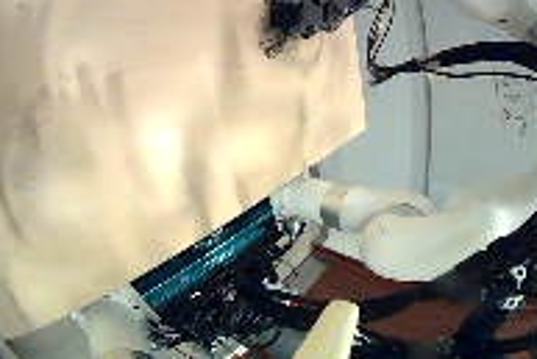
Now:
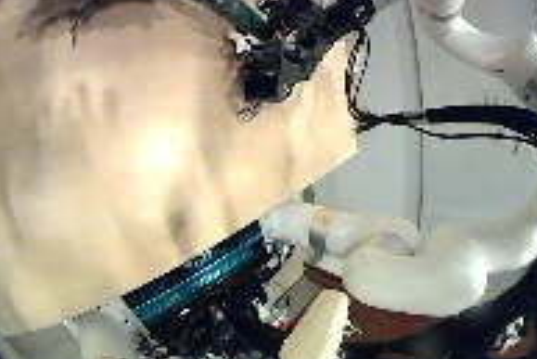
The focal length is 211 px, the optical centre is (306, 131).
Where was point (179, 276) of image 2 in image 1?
[189, 258]
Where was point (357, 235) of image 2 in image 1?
[372, 207]
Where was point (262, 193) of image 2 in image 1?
[273, 168]
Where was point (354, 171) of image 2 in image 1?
[360, 149]
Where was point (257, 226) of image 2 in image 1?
[268, 204]
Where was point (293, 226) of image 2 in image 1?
[304, 203]
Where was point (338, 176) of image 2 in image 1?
[344, 155]
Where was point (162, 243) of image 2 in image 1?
[171, 223]
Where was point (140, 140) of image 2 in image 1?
[146, 114]
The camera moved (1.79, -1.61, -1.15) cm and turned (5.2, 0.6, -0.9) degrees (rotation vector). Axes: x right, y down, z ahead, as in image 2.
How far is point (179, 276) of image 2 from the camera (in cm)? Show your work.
In image 1: (189, 258)
Lens distortion: too large to triangulate
Depth by eye ~ 31.0 cm
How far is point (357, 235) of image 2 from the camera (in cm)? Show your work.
In image 1: (372, 207)
Lens distortion: too large to triangulate
Depth by eye ~ 34.2 cm
